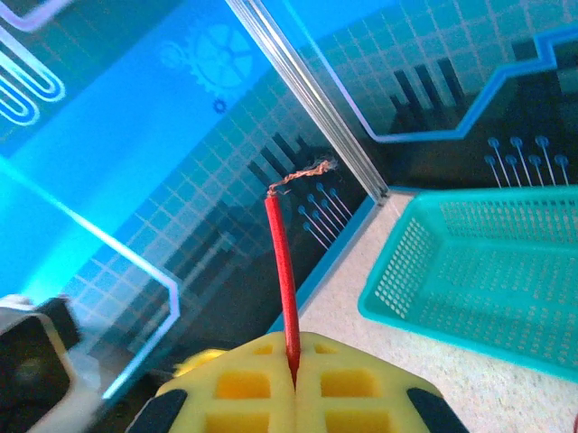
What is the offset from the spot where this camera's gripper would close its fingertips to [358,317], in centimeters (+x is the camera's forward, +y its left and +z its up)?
(59.5, -13.1, -15.5)

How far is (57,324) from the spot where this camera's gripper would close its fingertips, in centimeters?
11.0

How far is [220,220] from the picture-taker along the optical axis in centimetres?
73.2

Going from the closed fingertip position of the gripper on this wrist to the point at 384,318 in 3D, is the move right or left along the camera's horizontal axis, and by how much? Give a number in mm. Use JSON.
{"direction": "right", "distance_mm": 138}

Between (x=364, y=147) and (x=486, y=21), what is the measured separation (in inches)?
16.45

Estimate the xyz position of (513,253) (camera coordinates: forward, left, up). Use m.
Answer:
(0.573, -0.365, -0.054)

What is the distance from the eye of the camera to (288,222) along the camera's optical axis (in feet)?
2.691

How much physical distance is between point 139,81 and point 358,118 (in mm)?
446

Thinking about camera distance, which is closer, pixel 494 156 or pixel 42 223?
pixel 42 223

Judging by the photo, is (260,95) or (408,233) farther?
(260,95)

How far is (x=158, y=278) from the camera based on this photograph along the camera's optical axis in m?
0.681

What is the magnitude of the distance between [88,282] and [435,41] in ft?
2.269

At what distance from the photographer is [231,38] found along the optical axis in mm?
689

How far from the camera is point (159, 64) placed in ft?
2.062

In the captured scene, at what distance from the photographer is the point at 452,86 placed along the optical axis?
0.560 meters

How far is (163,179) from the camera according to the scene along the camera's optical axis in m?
0.662

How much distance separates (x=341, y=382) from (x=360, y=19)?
62.5 centimetres

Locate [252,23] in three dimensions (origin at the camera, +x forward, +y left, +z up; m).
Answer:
(0.688, 0.074, 0.385)

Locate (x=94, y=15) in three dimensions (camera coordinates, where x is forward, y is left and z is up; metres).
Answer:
(0.566, 0.317, 0.331)

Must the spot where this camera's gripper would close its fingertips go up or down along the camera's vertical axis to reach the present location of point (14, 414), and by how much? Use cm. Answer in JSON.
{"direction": "down", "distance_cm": 3.5}

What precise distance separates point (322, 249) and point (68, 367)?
76.0 cm

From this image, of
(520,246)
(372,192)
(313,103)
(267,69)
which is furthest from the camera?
(372,192)

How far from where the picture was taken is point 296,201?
2.703 ft

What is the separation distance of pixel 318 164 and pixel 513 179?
0.400 meters

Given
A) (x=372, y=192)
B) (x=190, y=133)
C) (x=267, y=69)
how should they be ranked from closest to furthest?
1. (x=190, y=133)
2. (x=267, y=69)
3. (x=372, y=192)

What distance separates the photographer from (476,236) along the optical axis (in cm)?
62.1
